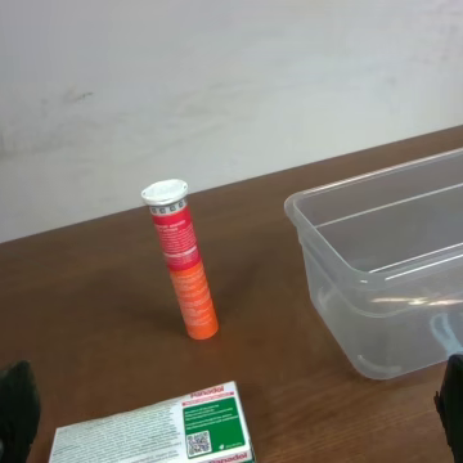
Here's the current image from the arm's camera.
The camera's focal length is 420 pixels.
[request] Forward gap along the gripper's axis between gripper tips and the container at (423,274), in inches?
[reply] Approximately 5.1 inches
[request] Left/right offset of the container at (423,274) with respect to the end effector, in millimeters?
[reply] Right: 102 millimeters
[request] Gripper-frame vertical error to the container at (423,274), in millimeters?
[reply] Down: 53 millimeters
